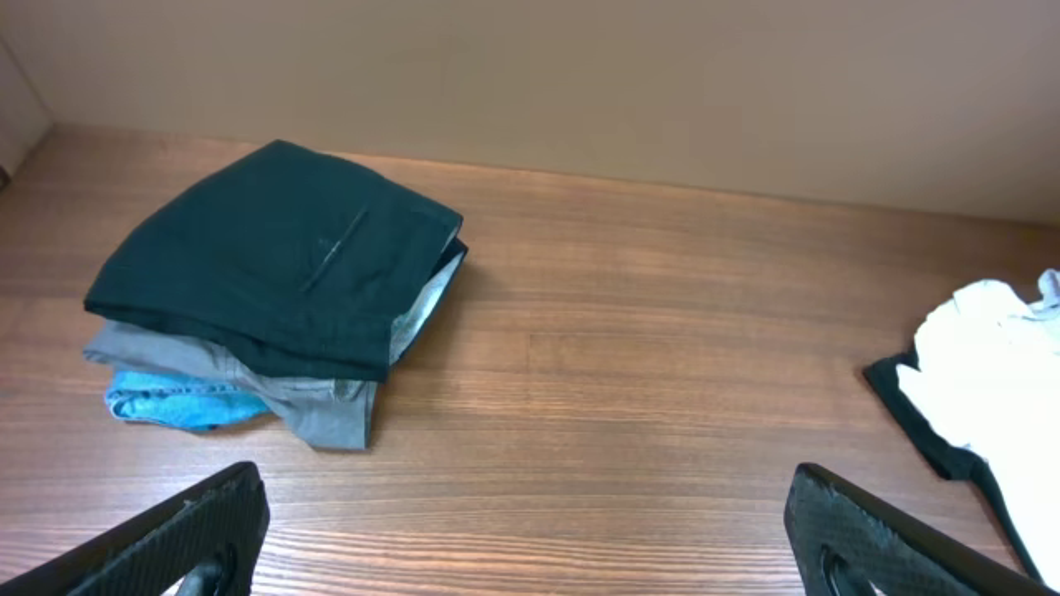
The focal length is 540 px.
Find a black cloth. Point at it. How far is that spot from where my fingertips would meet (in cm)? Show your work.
Where the fingertips would meet: pixel (525, 489), depth: about 9.5 cm
Black cloth: pixel (277, 265), depth: about 50.7 cm
Ahead = object depth - fingertip depth = 50.7 - 9.5 = 41.2 cm
Right of the fingertips: about -23.9 cm
Down from the fingertips: about -6.6 cm
Distance = sqrt(ahead^2 + right^2 + down^2) = sqrt(41.2^2 + (-23.9)^2 + (-6.6)^2) = 48.1 cm
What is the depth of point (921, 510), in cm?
56.3
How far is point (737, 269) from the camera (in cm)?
72.7
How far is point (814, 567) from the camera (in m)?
0.088
